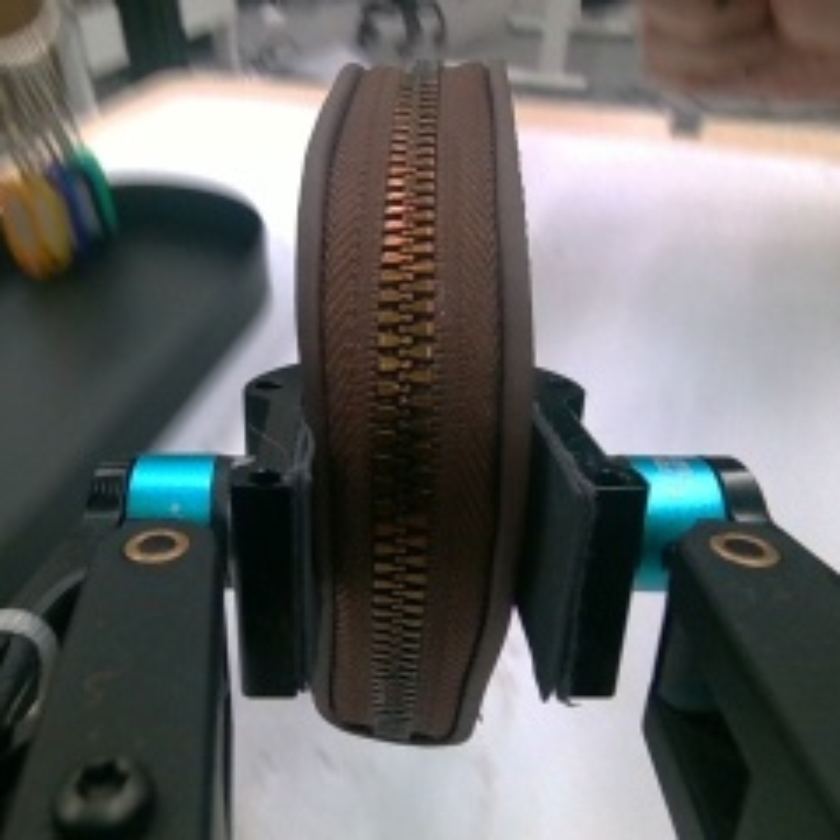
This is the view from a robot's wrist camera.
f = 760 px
The brown zipped pouch located at (407,383) — how long is it? Measure in centimeters.
9.0
How much jaw opening does the brown zipped pouch located at (407,383) require? Measure in centimeters.
2.5
distance camera the brown zipped pouch located at (407,383)
Measure in centimeters.
8.1
